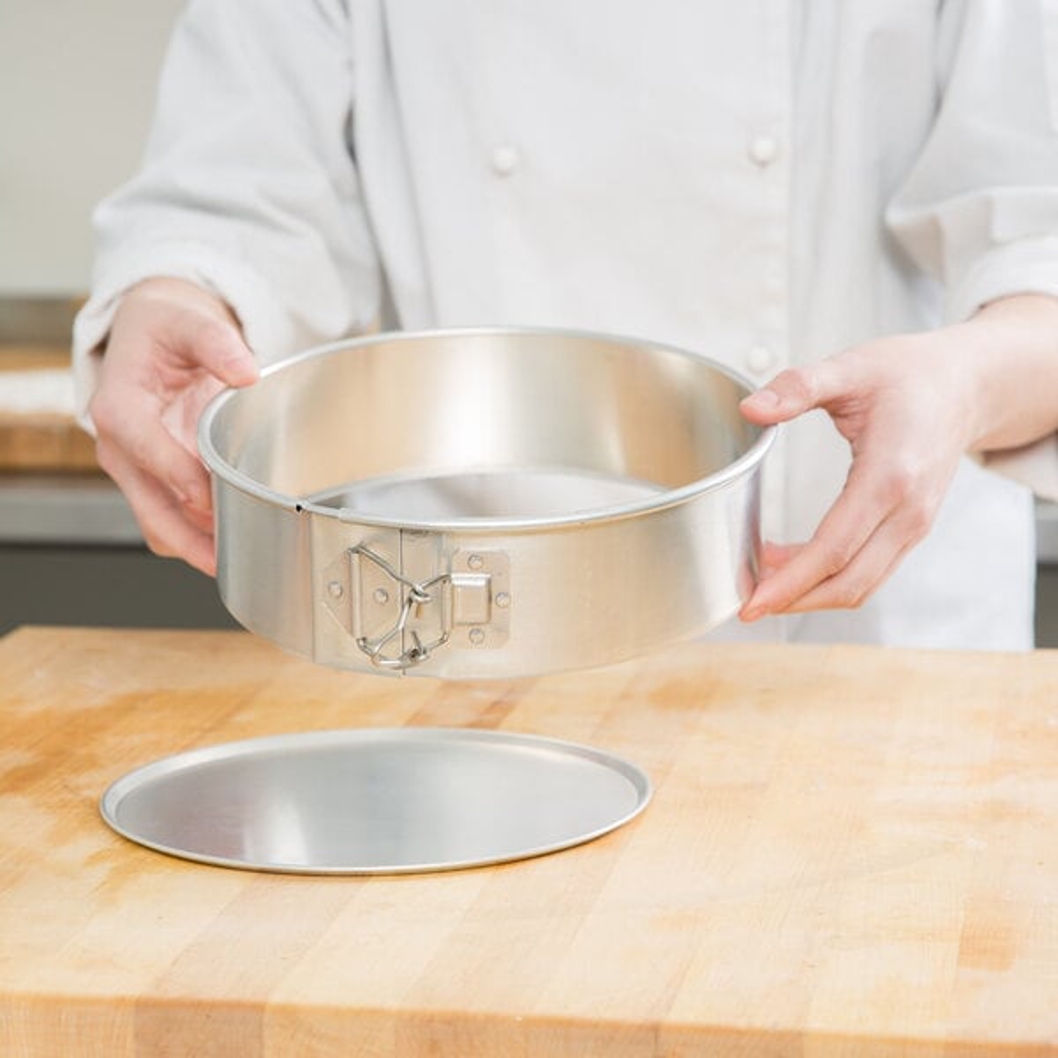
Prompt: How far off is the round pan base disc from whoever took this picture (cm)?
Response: 141

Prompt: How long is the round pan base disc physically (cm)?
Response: 25

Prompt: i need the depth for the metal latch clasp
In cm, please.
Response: 129

